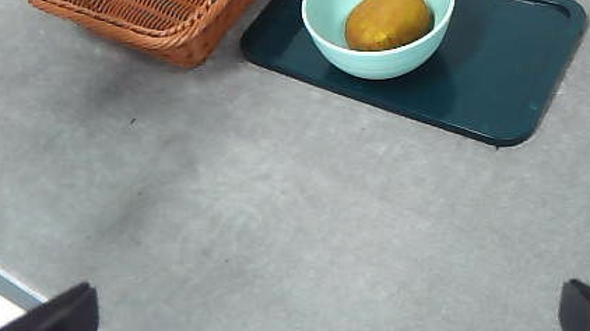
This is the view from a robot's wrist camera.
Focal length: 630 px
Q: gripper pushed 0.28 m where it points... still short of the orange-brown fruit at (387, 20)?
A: yes
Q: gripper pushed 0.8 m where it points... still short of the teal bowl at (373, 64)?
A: no
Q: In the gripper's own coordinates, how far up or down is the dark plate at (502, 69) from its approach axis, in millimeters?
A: 50 down
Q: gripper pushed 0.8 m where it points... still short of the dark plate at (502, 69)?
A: no
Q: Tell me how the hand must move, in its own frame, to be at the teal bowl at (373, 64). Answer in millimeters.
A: 34 to the right, 41 down, 367 forward
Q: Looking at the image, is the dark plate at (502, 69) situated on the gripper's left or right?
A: right
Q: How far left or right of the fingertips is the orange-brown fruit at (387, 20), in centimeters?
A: 4.7 to the right
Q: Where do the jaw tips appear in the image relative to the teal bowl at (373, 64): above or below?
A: below
